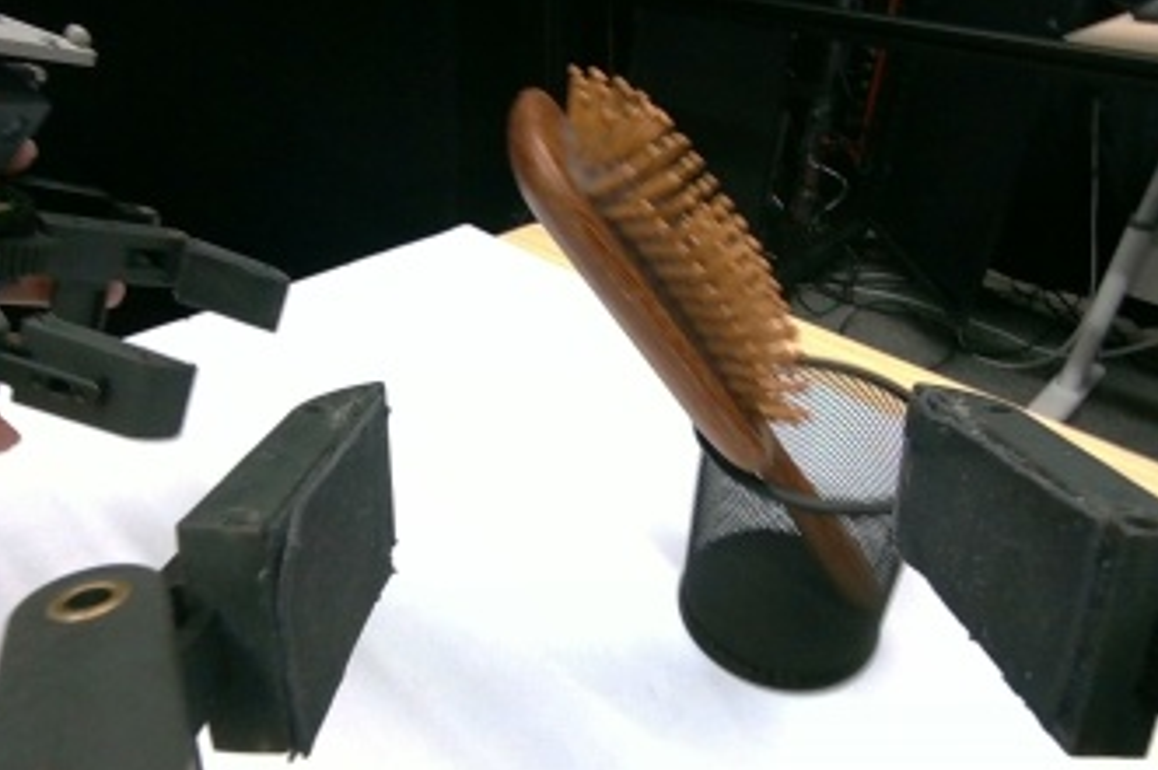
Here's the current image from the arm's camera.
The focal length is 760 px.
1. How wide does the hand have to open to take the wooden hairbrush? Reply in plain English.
Just about 0.043 metres.
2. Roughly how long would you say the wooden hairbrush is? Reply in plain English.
Around 0.116 metres long.
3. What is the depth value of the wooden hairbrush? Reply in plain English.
It's 0.189 metres away.
